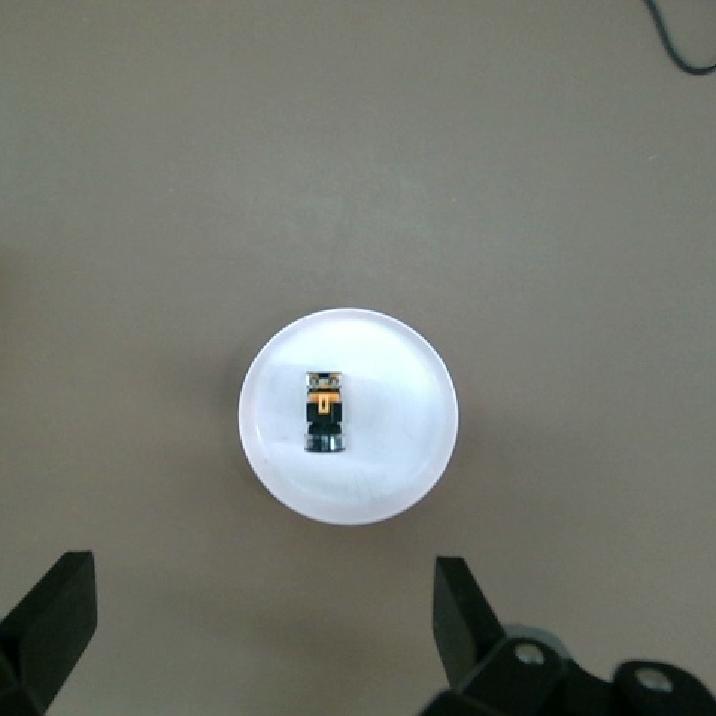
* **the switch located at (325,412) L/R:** right
